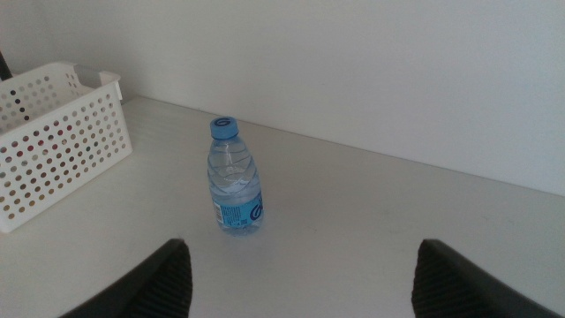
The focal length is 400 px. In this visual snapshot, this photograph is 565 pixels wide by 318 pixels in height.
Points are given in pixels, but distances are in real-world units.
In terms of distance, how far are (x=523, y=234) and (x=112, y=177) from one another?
617 mm

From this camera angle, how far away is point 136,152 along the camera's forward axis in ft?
2.425

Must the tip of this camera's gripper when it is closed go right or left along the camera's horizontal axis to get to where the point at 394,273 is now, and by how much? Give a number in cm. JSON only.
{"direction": "right", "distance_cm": 13.2}

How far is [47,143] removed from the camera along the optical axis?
567 mm

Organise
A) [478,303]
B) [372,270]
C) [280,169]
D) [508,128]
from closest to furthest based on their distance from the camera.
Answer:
[478,303], [372,270], [508,128], [280,169]

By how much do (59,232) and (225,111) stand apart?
37.0 cm

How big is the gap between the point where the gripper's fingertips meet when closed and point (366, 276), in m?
0.382

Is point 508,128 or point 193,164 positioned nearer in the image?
point 508,128

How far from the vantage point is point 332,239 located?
0.525m

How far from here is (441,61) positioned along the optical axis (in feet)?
1.781

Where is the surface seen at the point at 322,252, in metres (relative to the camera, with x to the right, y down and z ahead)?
(0.059, 0.116, 0.509)

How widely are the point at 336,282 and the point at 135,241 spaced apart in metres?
0.276

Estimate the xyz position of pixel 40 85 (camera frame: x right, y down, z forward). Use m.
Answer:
(-0.421, -0.135, 0.713)

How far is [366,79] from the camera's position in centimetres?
61.3

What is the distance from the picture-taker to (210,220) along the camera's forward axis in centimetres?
57.3

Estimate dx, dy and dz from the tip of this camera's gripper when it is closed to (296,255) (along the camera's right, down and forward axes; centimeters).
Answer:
(1.7, 8.8, 38.7)

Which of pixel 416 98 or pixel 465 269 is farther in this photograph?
pixel 416 98

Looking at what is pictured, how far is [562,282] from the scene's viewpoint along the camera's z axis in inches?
17.48

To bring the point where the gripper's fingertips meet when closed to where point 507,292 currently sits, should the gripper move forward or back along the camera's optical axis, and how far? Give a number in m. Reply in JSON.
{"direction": "back", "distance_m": 0.034}

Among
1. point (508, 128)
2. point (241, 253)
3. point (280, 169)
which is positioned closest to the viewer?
point (241, 253)

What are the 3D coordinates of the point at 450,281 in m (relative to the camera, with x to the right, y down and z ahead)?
(0.041, 0.028, 0.094)

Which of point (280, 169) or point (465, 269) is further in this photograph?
point (280, 169)

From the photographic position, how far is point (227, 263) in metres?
0.504

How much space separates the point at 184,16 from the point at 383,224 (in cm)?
49.5

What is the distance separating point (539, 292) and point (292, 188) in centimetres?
33.6

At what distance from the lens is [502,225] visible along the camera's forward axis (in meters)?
0.522
